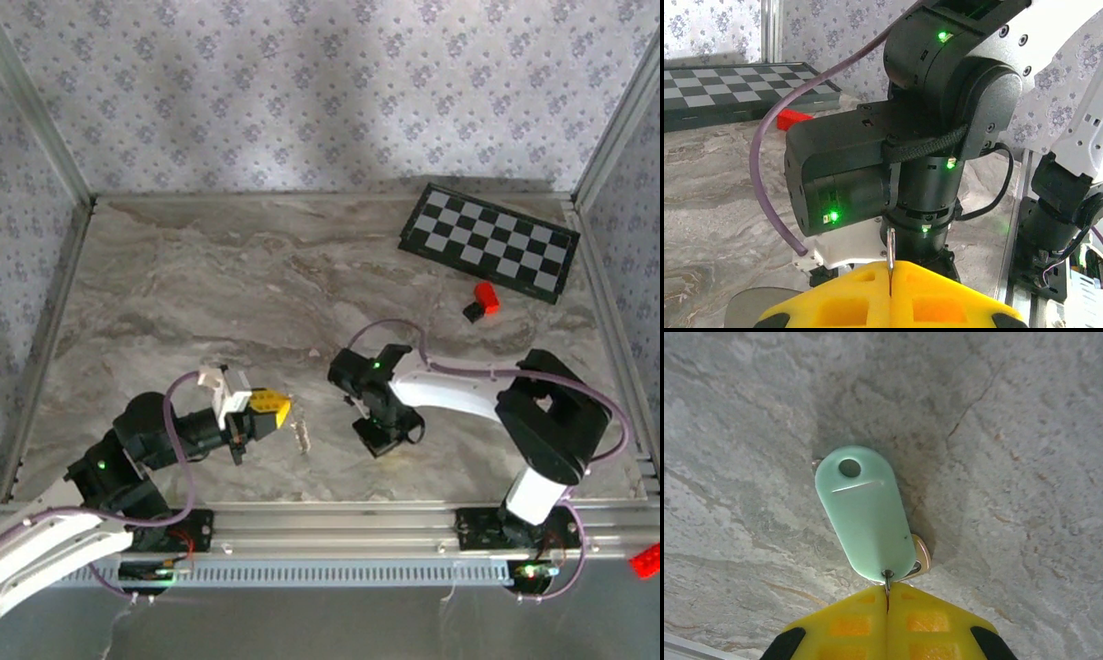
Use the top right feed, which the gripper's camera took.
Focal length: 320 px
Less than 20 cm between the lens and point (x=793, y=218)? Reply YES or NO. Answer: NO
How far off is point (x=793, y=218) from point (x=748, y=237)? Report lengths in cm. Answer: 6 cm
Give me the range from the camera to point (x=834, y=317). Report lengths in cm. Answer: 7 cm
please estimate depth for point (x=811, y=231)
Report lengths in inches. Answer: 8 in
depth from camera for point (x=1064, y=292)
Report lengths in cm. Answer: 40 cm
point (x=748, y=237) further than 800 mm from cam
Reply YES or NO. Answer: NO
